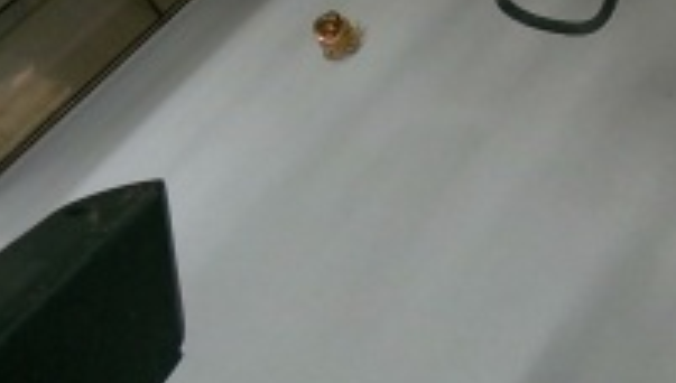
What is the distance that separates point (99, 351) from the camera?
3.07 inches

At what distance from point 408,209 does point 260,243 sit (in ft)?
0.131

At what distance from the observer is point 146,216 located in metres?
0.086

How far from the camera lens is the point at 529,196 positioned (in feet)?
0.591

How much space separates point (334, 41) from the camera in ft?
0.718

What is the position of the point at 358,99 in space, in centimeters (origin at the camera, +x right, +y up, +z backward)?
(0.7, 2.7, -21.3)

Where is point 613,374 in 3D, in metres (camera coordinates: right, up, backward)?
(0.060, -0.040, -0.152)

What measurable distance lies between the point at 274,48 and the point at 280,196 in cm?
5.5

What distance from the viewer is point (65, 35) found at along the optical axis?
9.20 inches

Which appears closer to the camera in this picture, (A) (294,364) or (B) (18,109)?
(A) (294,364)

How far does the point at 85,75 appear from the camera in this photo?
9.63 inches

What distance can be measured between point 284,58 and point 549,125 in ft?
0.286

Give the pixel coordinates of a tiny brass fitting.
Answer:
[338, 35]

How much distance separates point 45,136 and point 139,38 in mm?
42

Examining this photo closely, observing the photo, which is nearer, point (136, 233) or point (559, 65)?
point (136, 233)

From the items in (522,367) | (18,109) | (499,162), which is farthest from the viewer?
(18,109)

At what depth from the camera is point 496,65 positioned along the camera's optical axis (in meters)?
0.204

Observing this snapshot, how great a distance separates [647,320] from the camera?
155 millimetres
